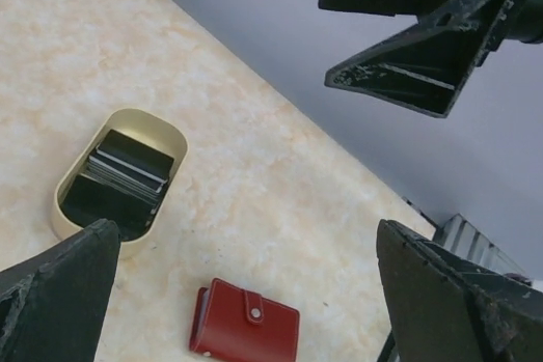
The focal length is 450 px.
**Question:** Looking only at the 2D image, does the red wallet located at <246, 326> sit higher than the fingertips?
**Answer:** no

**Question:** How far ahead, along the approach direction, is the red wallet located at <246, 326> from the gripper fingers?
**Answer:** 91 millimetres

